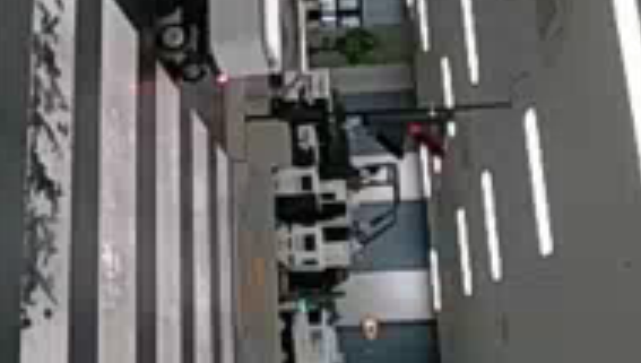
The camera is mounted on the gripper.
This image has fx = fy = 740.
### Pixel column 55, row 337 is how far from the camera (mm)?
2616 mm

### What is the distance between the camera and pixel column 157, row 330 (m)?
3.973 m

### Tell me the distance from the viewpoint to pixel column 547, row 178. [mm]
6397 mm

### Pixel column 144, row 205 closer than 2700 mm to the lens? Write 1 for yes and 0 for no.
0

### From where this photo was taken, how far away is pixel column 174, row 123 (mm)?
4708 mm

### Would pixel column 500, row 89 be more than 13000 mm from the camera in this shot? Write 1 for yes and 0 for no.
0

